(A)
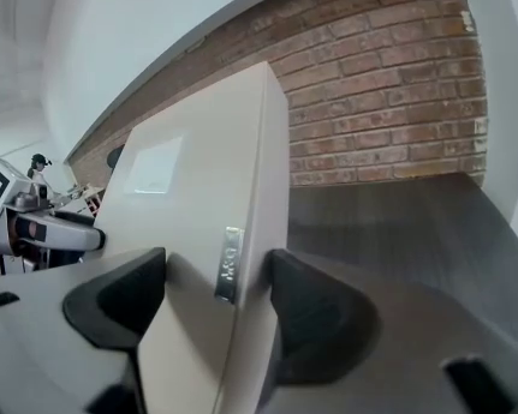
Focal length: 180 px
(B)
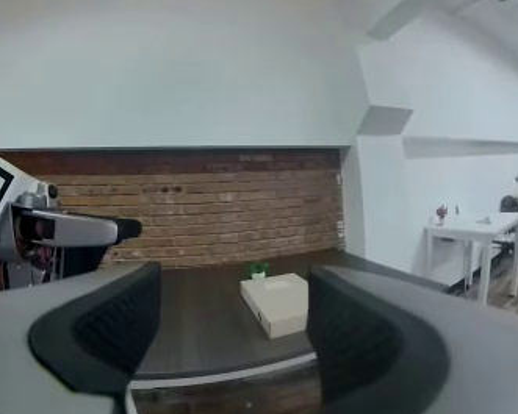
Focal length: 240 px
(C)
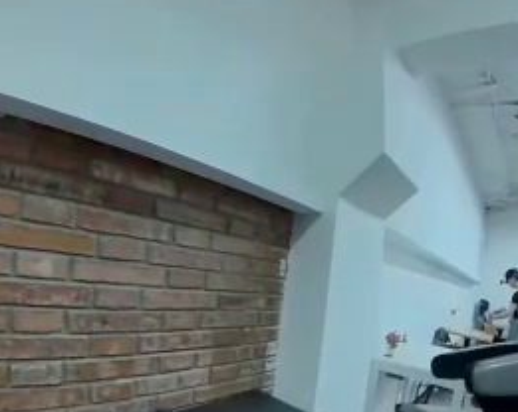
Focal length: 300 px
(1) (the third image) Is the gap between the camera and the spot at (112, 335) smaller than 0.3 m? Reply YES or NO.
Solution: NO
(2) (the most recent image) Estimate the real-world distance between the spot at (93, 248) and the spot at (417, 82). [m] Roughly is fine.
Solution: 1.44
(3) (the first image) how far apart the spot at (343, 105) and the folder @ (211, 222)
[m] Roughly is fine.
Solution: 0.60
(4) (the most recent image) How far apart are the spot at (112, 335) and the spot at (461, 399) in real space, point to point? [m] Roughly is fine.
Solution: 1.65
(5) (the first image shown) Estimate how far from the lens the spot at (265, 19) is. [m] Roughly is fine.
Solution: 0.41
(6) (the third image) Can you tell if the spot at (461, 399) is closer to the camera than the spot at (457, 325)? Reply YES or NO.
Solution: YES
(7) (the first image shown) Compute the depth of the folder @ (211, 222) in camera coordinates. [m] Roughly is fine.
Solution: 0.10
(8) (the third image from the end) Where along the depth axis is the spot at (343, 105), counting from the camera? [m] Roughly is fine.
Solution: 0.51
